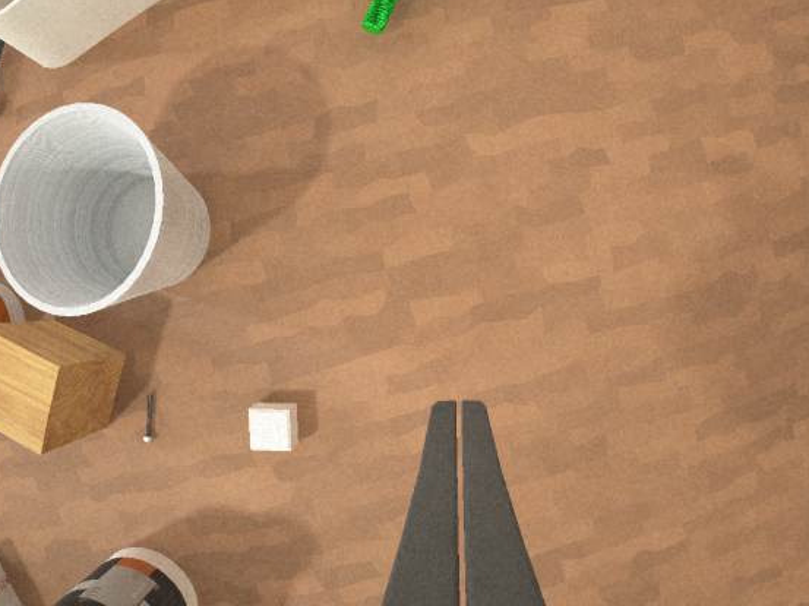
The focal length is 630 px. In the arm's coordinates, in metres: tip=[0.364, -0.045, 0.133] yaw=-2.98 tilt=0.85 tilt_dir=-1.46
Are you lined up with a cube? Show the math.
Cube: at (272, 426)
Spot straight below the gripper: (437, 342)
Offset right in the picture ≈ -0.079 m
Offset up in the picture ≈ -0.037 m
Picture right, in the arm's axes = (cos(yaw), sin(yaw)) = (cos(-2.98), sin(-2.98)) = (-0.987, -0.161)
Picture up, in the arm's axes = (-sin(yaw), cos(yaw)) = (0.161, -0.987)
Move = offset right × picture right + offset up × picture up = -0.079 × (-0.987, -0.161) + (-0.037) × (0.161, -0.987) = (0.072, 0.049) m
New position = tip + move = (0.364, -0.045) + (0.072, 0.049) = (0.436, 0.004) m
Length of the move = √(0.072² + 0.049²) = 0.087 m
Lined up (within 0.02 m)? 0.087 ≥ 0.02, so no
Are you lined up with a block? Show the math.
Block: at (41, 382)
Spot straight below the gripper: (437, 342)
Offset right in the picture ≈ -0.173 m
Offset up in the picture ≈ -0.012 m
Picture right, in the arm's axes = (cos(yaw), sin(yaw)) = (cos(-2.98), sin(-2.98)) = (-0.987, -0.161)
Picture up, in the arm's axes = (-sin(yaw), cos(yaw)) = (0.161, -0.987)
Move = offset right × picture right + offset up × picture up = -0.173 × (-0.987, -0.161) + (-0.012) × (0.161, -0.987) = (0.169, 0.040) m
New position = tip + move = (0.364, -0.045) + (0.169, 0.040) = (0.533, -0.005) m
Length of the move = √(0.169² + 0.040²) = 0.174 m
Lined up (within 0.02 m)? 0.174 ≥ 0.02, so no
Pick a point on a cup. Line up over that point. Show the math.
Cup: at (92, 212)
Spot straight below the gripper: (437, 342)
Offset right in the picture ≈ -0.171 m
Offset up in the picture ≈ 0.065 m
Picture right, in the arm's axes = (cos(yaw), sin(yaw)) = (cos(-2.98), sin(-2.98)) = (-0.987, -0.161)
Picture up, in the arm's axes = (-sin(yaw), cos(yaw)) = (0.161, -0.987)
Move = offset right × picture right + offset up × picture up = -0.171 × (-0.987, -0.161) + 0.065 × (0.161, -0.987) = (0.179, -0.037) m
New position = tip + move = (0.364, -0.045) + (0.179, -0.037) = (0.543, -0.082) m
Length of the move = √(0.179² + (-0.037)²) = 0.183 m
Lined up already (within 0.02 m)? 0.183 ≥ 0.02, so no
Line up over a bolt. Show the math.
Bolt: at (148, 420)
Spot straight below the gripper: (437, 342)
Offset right in the picture ≈ -0.150 m
Offset up in the picture ≈ -0.039 m
Picture right, in the arm's axes = (cos(yaw), sin(yaw)) = (cos(-2.98), sin(-2.98)) = (-0.987, -0.161)
Picture up, in the arm's axes = (-sin(yaw), cos(yaw)) = (0.161, -0.987)
Move = offset right × picture right + offset up × picture up = -0.150 × (-0.987, -0.161) + (-0.039) × (0.161, -0.987) = (0.142, 0.063) m
New position = tip + move = (0.364, -0.045) + (0.142, 0.063) = (0.506, 0.018) m
Length of the move = √(0.142² + 0.063²) = 0.155 m
Lined up already (within 0.02 m)? 0.155 ≥ 0.02, so no
